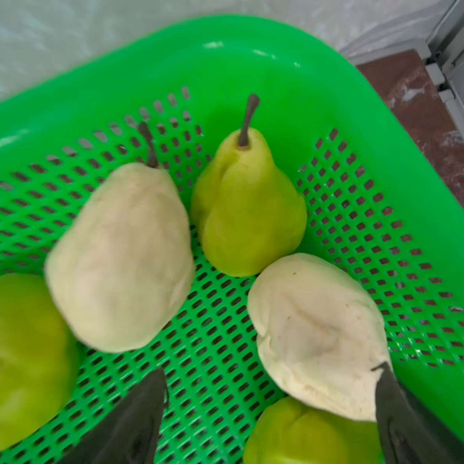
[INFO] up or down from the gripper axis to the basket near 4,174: Up
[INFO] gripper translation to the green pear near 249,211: 1.0 cm left / 4.0 cm up / 5.7 cm forward
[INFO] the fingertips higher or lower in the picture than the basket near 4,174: Lower
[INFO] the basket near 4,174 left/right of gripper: Left
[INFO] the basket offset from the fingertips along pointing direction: 4.4 cm
